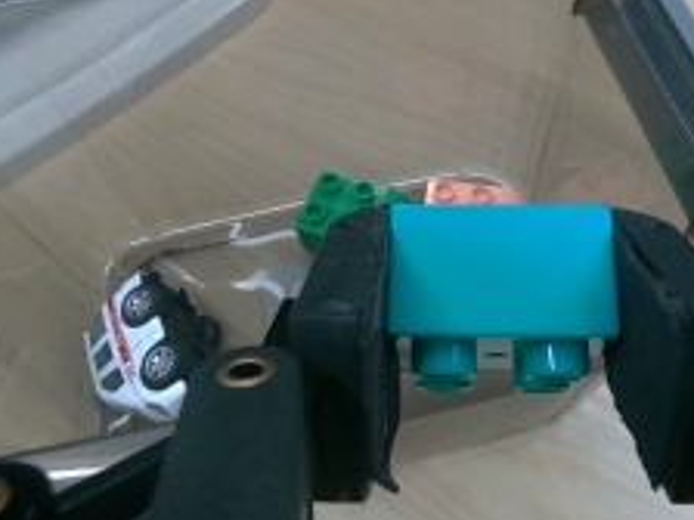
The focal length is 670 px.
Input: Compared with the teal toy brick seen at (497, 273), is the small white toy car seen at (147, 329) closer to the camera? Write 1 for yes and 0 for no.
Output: 0
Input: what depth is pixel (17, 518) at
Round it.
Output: about 6 cm
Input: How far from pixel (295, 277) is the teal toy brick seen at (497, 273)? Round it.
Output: about 22 cm
